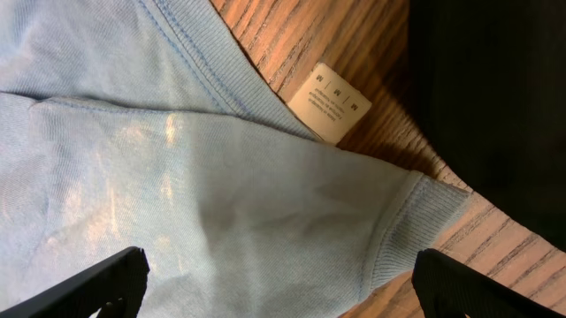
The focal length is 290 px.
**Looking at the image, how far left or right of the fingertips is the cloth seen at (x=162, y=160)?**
Left: 5.5 cm

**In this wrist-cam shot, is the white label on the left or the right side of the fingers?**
Right

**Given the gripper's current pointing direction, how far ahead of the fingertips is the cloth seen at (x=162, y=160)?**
4.7 cm

